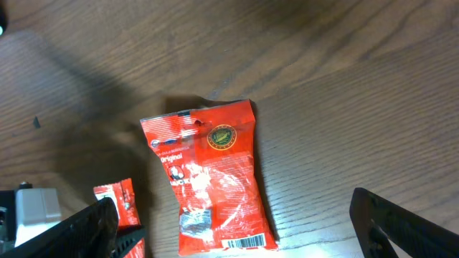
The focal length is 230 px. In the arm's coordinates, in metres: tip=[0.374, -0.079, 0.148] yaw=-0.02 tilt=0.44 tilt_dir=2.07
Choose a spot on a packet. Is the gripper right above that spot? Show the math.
Packet: pixel (199, 139)
Spot straight below the gripper: (261, 154)
Gap right in the image ≈ -0.058 m
Gap up in the image ≈ 0.017 m
Image right, in the arm's axes = (cos(yaw), sin(yaw)) = (cos(-0.02), sin(-0.02)) = (1.000, -0.020)
Image up, in the arm's axes = (-sin(yaw), cos(yaw)) = (0.020, 1.000)
Move = gap right × image right + gap up × image up = -0.058 × (1.000, -0.020) + 0.017 × (0.020, 1.000) = (-0.058, 0.018) m
Target = tip + move = (0.374, -0.079) + (-0.058, 0.018) = (0.316, -0.061) m
Distance to move = √((-0.058)² + 0.018²) = 0.061 m
Lined up (within 0.02 m)? 0.061 ≥ 0.02, so no
